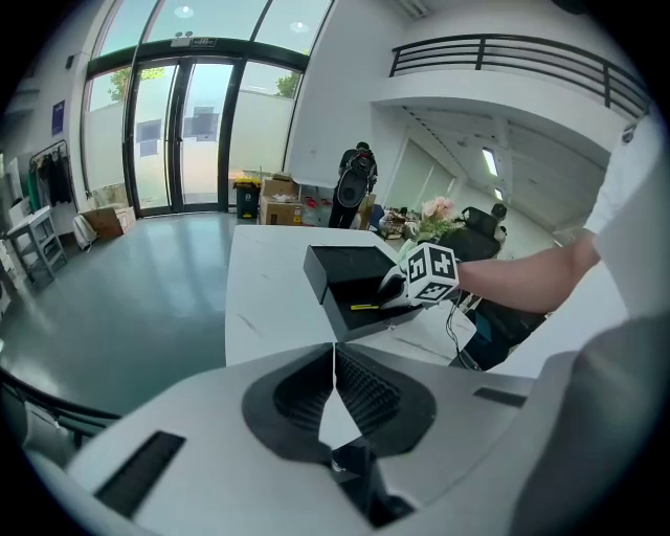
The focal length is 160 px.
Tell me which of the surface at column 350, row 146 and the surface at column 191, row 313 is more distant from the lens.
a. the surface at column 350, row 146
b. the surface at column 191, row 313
a

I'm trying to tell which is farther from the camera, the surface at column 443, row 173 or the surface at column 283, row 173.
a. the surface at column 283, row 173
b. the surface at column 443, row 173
b

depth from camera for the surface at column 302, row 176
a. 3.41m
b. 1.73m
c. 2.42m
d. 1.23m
c

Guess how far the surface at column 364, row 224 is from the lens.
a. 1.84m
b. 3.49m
b

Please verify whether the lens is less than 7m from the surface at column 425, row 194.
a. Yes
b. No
a

